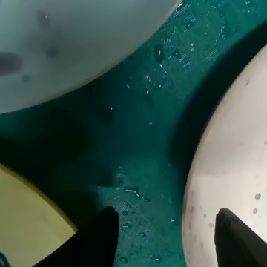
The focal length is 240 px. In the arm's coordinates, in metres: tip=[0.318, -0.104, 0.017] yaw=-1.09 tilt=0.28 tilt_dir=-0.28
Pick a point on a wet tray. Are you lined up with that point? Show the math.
Wet tray: at (144, 133)
Where the gripper would land: (156, 193)
Gap right in the image ≈ -0.005 m
Gap up in the image ≈ 0.030 m
Image right, in the arm's axes = (cos(yaw), sin(yaw)) = (cos(-1.09), sin(-1.09)) = (0.462, -0.887)
Image up, in the arm's axes = (-sin(yaw), cos(yaw)) = (0.887, 0.462)
Move = gap right · image right + gap up · image up = -0.005 · (0.462, -0.887) + 0.030 · (0.887, 0.462) = (0.024, 0.018) m
Goal = tip + move = (0.318, -0.104) + (0.024, 0.018) = (0.342, -0.086) m
Distance to move = √(0.024² + 0.018²) = 0.030 m
Lined up (within 0.02 m)? 0.030 ≥ 0.02, so no
